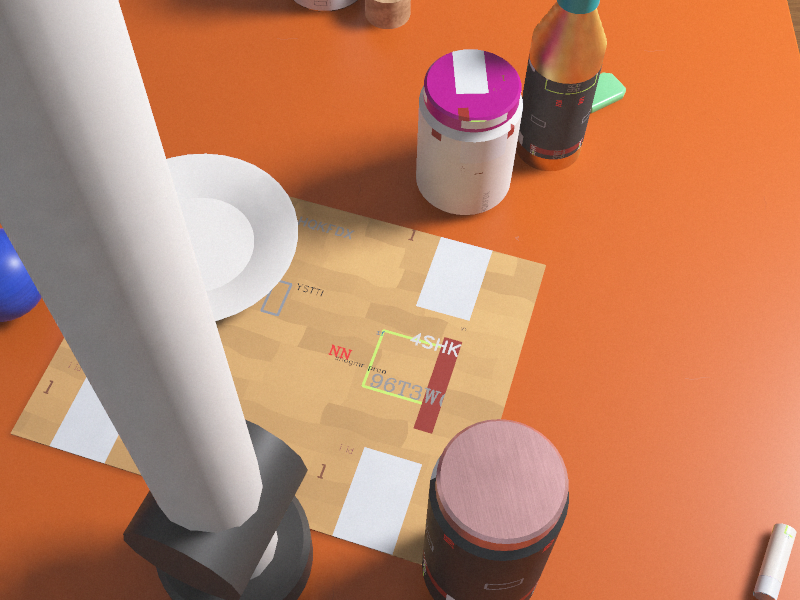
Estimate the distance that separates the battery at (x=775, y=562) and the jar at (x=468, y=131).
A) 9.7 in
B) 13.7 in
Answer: B)
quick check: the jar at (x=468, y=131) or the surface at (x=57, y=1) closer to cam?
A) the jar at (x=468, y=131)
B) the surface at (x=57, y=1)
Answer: B)
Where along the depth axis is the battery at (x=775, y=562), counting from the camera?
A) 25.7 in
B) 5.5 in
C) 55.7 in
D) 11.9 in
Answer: A)
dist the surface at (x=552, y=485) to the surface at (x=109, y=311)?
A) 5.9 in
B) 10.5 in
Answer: B)
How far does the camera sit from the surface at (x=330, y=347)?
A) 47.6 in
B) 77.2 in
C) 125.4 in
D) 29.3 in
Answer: D)
